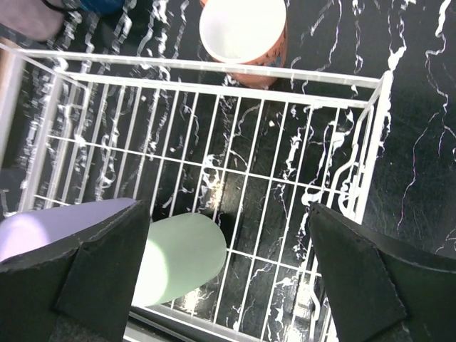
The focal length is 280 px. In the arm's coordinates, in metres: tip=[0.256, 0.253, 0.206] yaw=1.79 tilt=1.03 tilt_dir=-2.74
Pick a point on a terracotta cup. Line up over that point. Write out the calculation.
Terracotta cup: pixel (241, 31)
Spot straight below the gripper: (277, 209)
Gap right in the image ≈ -0.020 m
Gap up in the image ≈ 0.180 m
Image right, in the arm's axes = (cos(yaw), sin(yaw)) = (cos(1.79), sin(1.79)) = (-0.217, 0.976)
Image up, in the arm's axes = (-sin(yaw), cos(yaw)) = (-0.976, -0.217)
Move = gap right × image right + gap up × image up = -0.020 × (-0.217, 0.976) + 0.180 × (-0.976, -0.217) = (-0.171, -0.059) m
New position = tip + move = (0.256, 0.253) + (-0.171, -0.059) = (0.085, 0.194) m
Distance to move = √((-0.171)² + (-0.059)²) = 0.181 m
Lined up before moving (within 0.02 m)? 0.181 ≥ 0.02, so no
